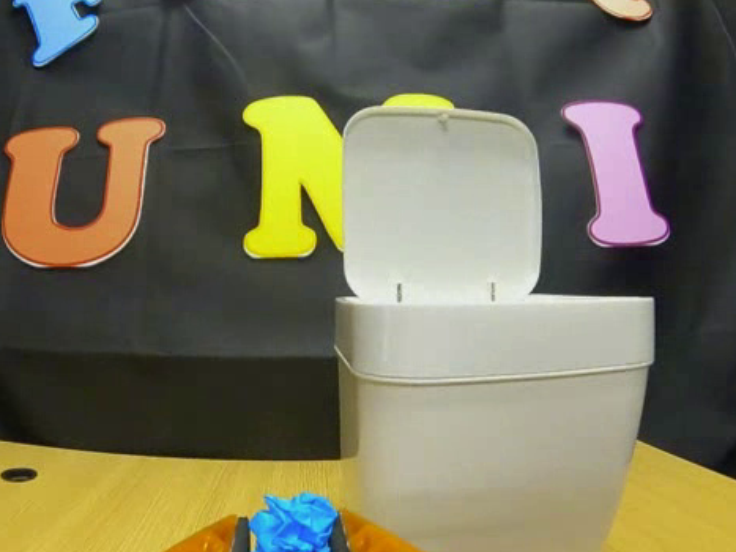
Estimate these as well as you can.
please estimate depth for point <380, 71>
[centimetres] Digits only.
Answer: 77.5
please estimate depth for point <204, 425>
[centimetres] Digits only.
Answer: 65.6
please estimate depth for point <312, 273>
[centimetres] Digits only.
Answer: 71.3
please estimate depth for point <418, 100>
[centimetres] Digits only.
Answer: 77.0
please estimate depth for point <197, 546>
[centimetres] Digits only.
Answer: 11.2
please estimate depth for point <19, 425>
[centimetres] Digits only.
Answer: 61.7
